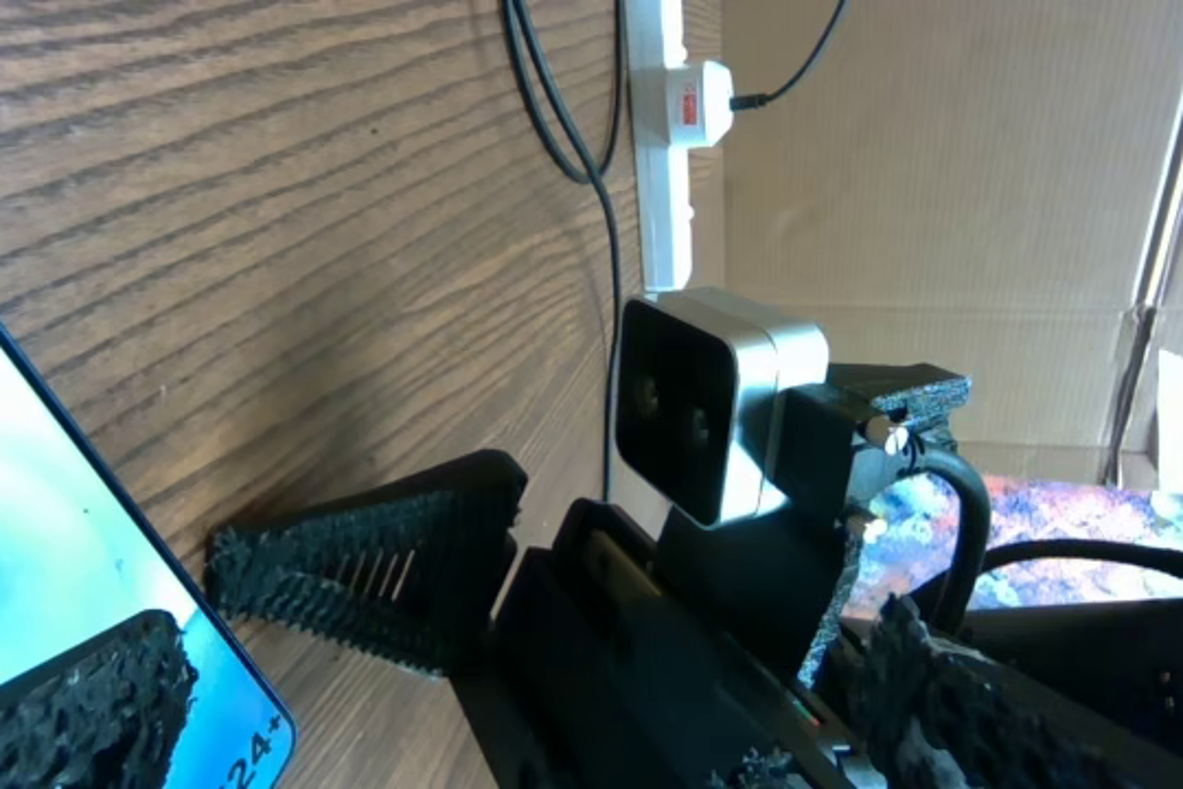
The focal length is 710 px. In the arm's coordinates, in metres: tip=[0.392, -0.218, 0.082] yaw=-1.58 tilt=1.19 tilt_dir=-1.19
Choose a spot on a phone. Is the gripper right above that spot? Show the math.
Phone: pixel (5, 562)
Spot straight below the gripper: (99, 559)
Error right in the image ≈ -0.016 m
Error up in the image ≈ 0.005 m
Image right, in the arm's axes = (cos(yaw), sin(yaw)) = (cos(-1.58), sin(-1.58)) = (-0.009, -1.000)
Image up, in the arm's axes = (-sin(yaw), cos(yaw)) = (1.000, -0.009)
Move = error right × image right + error up × image up = -0.016 × (-0.009, -1.000) + 0.005 × (1.000, -0.009) = (0.005, 0.016) m
New position = tip + move = (0.392, -0.218) + (0.005, 0.016) = (0.397, -0.202) m
Length of the move = √(0.005² + 0.016²) = 0.017 m
Lined up (within 0.02 m)? 0.017 < 0.02, so yes
